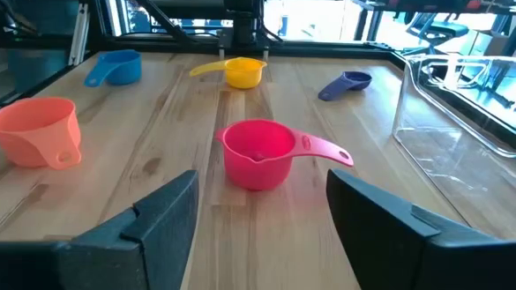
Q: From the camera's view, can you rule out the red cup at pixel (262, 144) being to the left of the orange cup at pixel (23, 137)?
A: yes
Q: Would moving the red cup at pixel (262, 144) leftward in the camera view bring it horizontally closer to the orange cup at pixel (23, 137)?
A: yes
